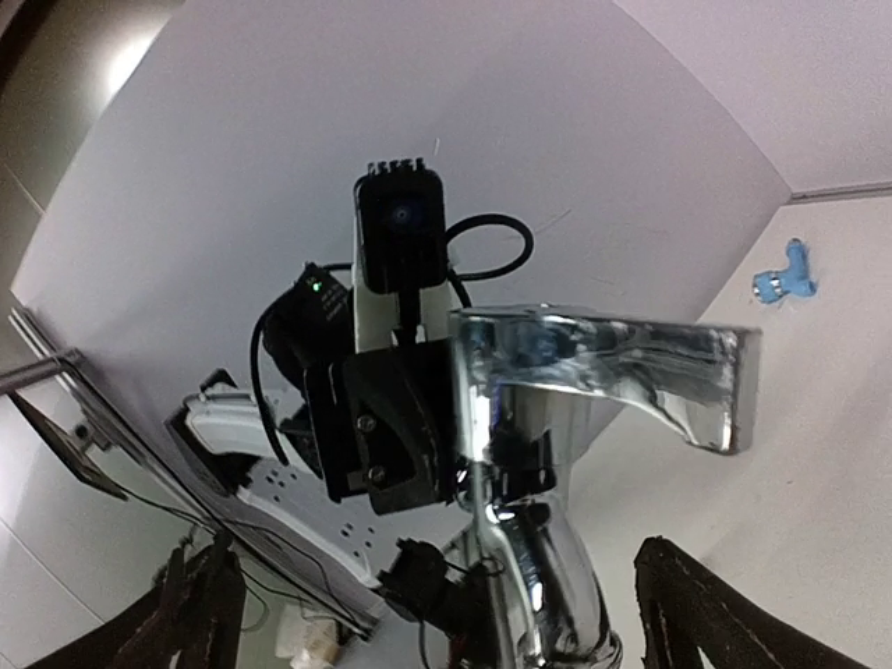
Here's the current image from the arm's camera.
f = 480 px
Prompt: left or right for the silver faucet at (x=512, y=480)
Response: right

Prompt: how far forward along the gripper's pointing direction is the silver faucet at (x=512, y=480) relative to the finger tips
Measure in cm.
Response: 3.3 cm

